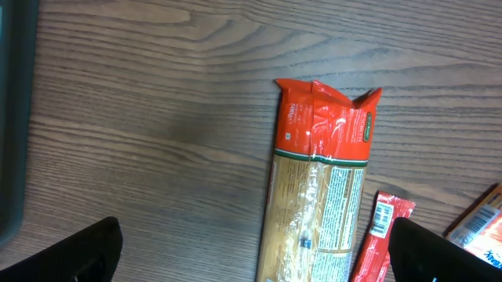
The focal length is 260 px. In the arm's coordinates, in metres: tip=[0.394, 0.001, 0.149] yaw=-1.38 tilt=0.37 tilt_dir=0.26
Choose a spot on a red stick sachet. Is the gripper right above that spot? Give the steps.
Red stick sachet: at (394, 207)
Where the gripper would land: (255, 162)
Error right in the picture ≈ 0.134 m
Error up in the picture ≈ -0.041 m
Picture right, in the arm's axes = (cos(yaw), sin(yaw)) = (cos(-1.38), sin(-1.38)) = (0.190, -0.982)
Picture up, in the arm's axes = (-sin(yaw), cos(yaw)) = (0.982, 0.190)
Move = error right · picture right + error up · picture up = 0.134 · (0.190, -0.982) + (-0.041) · (0.982, 0.190) = (-0.015, -0.139) m
Target = tip + move = (0.394, 0.001) + (-0.015, -0.139) = (0.379, -0.138) m
Distance to move = √((-0.015)² + (-0.139)²) = 0.140 m
Lined up (within 0.02 m)? 0.140 ≥ 0.02, so no
